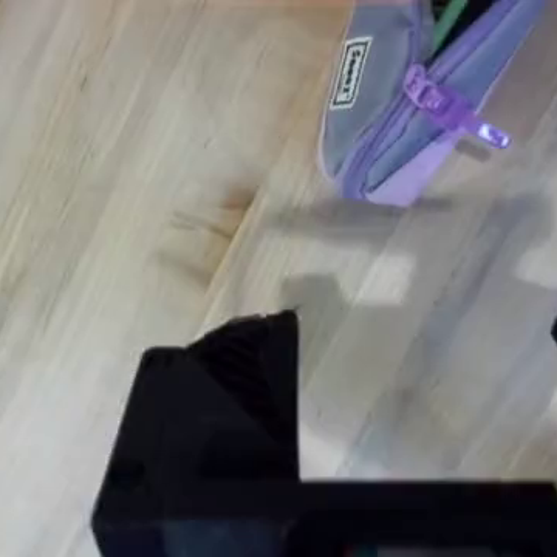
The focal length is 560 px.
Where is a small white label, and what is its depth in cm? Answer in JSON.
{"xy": [356, 47], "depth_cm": 31.2}
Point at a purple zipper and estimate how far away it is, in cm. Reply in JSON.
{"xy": [401, 110], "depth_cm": 27.4}
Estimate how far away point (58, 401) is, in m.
0.41
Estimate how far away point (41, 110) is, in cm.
39.9
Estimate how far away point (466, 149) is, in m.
0.36
